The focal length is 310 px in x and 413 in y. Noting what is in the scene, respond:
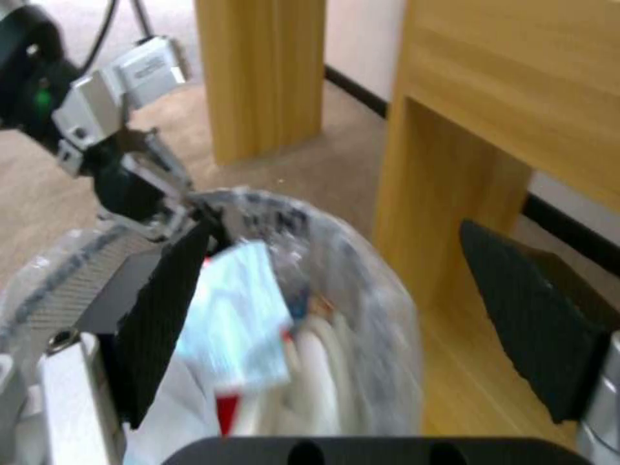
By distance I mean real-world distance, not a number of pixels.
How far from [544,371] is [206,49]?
95.0 cm

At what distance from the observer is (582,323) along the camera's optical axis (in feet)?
0.243

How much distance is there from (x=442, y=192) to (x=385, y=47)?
2.862 ft

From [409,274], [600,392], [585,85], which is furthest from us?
[409,274]

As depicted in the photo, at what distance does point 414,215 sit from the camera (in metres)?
0.409

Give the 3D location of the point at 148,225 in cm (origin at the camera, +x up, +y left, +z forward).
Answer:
(0.4, 12.8, 24.4)

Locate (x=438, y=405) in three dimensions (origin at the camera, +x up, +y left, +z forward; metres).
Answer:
(-0.201, -0.194, 0.477)

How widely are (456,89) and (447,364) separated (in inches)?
15.12

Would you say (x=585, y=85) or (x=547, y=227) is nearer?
(x=585, y=85)

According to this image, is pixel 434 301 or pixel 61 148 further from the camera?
pixel 434 301

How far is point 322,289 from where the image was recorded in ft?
0.860

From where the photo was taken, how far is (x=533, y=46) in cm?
20.0

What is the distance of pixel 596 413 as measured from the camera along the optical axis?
7.3 centimetres

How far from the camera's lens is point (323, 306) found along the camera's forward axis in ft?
0.854

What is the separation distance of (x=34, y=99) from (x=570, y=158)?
0.345m

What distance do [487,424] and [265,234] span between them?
1.347 ft

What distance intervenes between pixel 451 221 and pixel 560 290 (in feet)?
1.386

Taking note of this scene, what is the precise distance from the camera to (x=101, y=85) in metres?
0.215

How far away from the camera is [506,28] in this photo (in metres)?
0.211

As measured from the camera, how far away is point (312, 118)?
117.8cm

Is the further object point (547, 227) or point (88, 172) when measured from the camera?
point (547, 227)

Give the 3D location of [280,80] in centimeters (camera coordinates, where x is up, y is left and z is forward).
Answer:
(37.4, 10.2, 103.4)

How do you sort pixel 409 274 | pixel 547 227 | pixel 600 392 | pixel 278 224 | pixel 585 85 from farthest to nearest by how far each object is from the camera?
pixel 547 227
pixel 409 274
pixel 278 224
pixel 585 85
pixel 600 392
